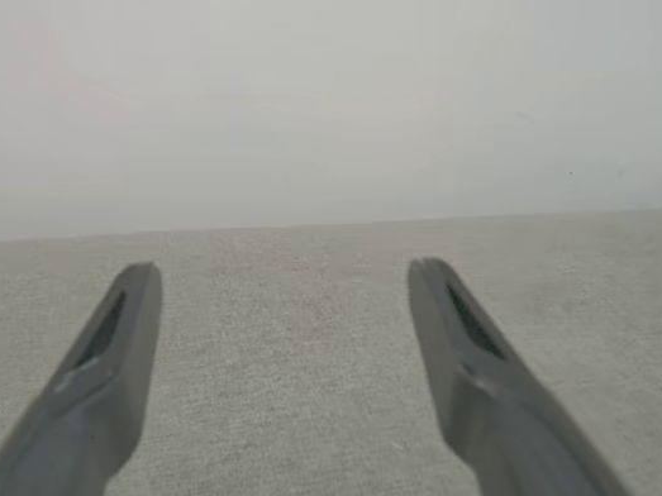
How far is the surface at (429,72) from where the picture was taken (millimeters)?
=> 551 millimetres
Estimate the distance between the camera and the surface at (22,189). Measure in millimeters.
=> 478 millimetres
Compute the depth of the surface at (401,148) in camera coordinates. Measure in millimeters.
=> 590 millimetres
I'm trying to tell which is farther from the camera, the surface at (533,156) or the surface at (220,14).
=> The surface at (533,156)
